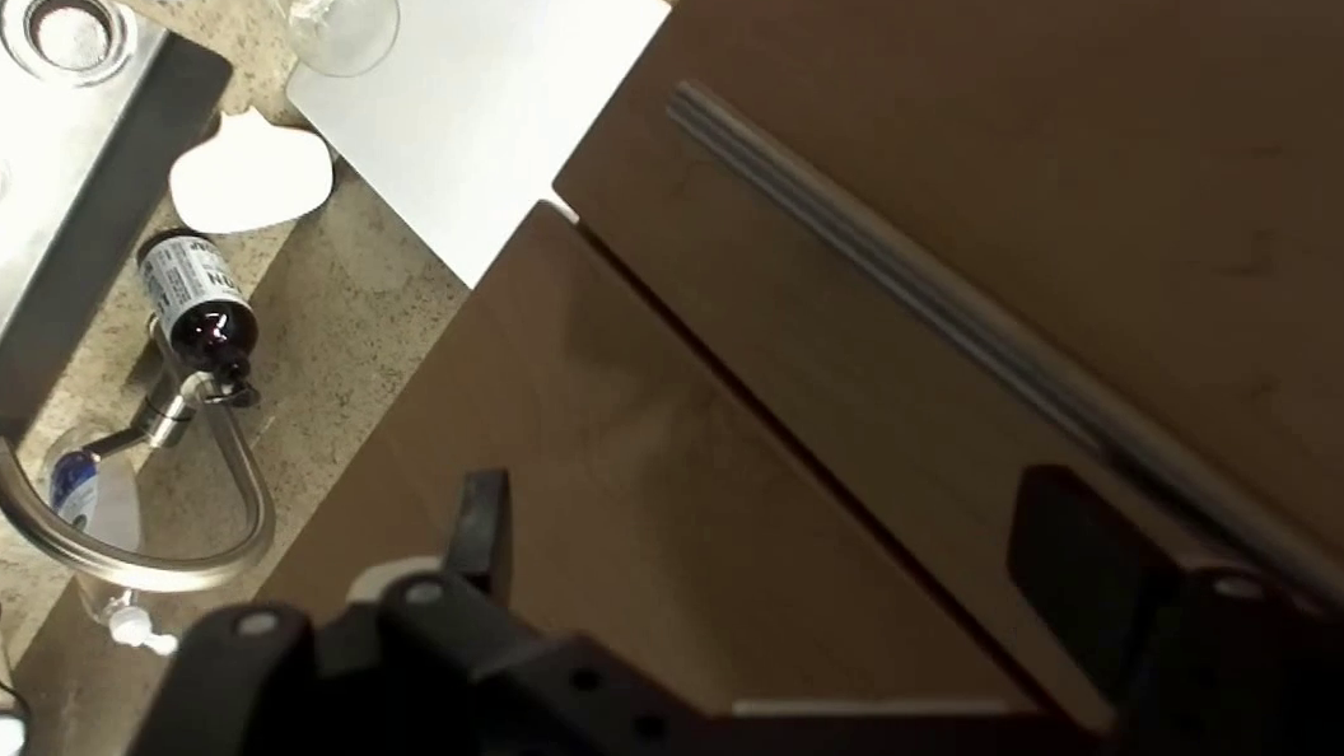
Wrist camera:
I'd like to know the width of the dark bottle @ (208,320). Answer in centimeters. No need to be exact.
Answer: Around 7 centimeters
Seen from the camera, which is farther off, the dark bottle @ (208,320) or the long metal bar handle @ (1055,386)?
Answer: The dark bottle
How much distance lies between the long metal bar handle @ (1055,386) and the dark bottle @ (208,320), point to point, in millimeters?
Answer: Around 744 millimeters
